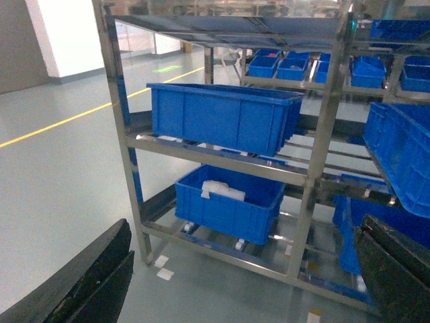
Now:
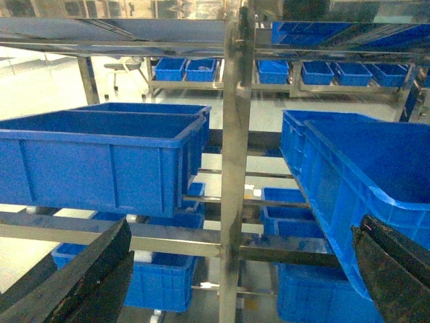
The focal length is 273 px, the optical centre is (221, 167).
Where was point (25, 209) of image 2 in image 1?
[176, 140]
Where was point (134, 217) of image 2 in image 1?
[246, 154]
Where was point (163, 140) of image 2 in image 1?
[277, 99]
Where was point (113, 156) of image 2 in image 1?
[241, 108]
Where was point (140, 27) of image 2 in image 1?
[277, 22]
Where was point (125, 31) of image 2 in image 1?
[265, 25]
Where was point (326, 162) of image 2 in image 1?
[399, 129]
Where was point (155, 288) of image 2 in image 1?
[243, 221]
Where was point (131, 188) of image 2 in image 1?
[248, 132]
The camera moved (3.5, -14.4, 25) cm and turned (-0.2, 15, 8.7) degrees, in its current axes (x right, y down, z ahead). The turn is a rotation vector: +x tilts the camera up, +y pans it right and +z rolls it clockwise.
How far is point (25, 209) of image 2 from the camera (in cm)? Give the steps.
Same point in image 1: (176, 140)
Lens distortion: small
Without the rotation = (176, 140) rotated by (0.2, -15, -8.7) degrees = (94, 150)
Disparity in x = 94 - 25 = 69 px
Pixels from centre = 94 - 221 = -127 px
Depth = (focal length * move right - pixels from centre * move ahead) / disparity = (273 * 3.5 - (-127) * 25) / 69 = (955.5 - (-3175)) / 69 = 4130.5 / 69 = 59.9 cm
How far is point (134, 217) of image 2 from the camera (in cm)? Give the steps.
Same point in image 1: (246, 154)
Lens distortion: small
Without the rotation = (246, 154) rotated by (0.2, -15, -8.7) degrees = (172, 155)
Disparity in y = 155 - 217 = -62 px
Pixels from centre = 155 - 167 = -12 px
Depth = (focal length * move down - pixels from centre * move ahead) / disparity = (273 * (-14.4) - (-12) * 25) / (-62) = (-3931.2 - (-300)) / (-62) = -3631.2 / (-62) = 58.6 cm
